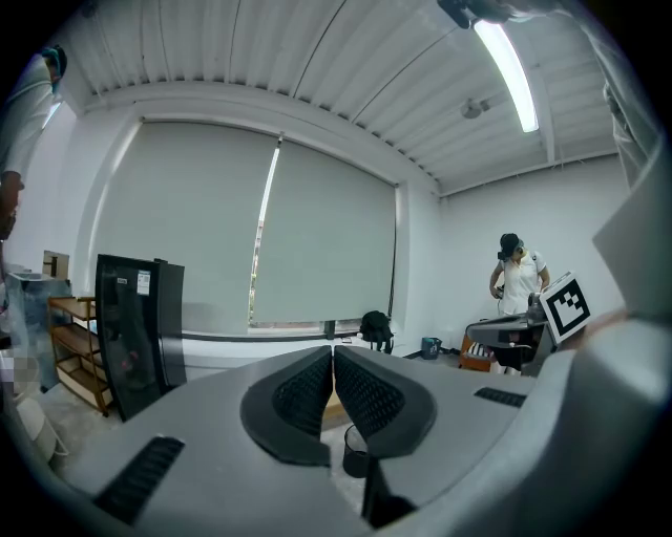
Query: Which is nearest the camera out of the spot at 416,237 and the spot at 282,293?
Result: the spot at 282,293
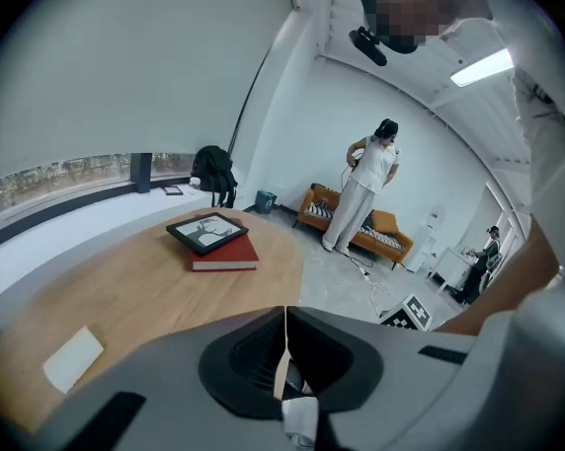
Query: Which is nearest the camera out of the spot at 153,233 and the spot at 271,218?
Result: the spot at 153,233
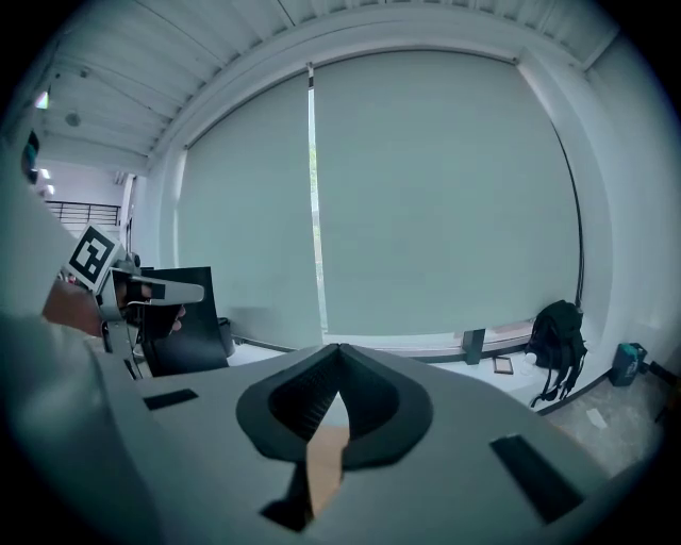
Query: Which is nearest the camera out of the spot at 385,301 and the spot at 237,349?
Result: the spot at 385,301
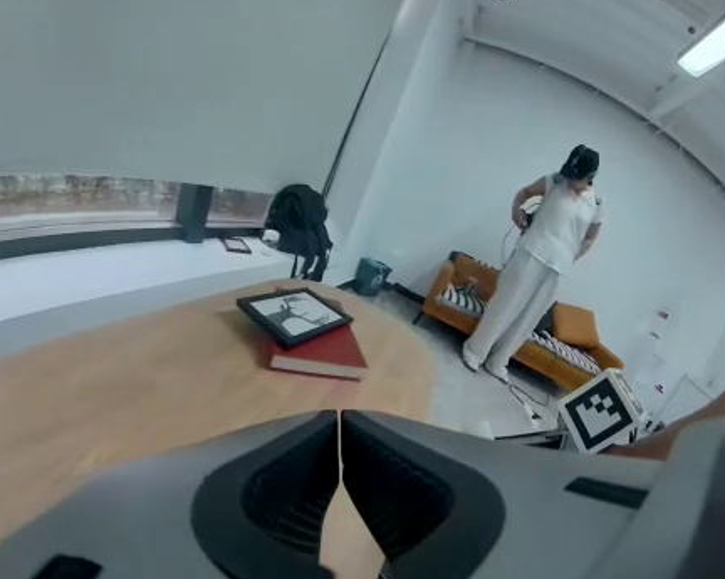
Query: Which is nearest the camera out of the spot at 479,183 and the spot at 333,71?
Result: the spot at 333,71
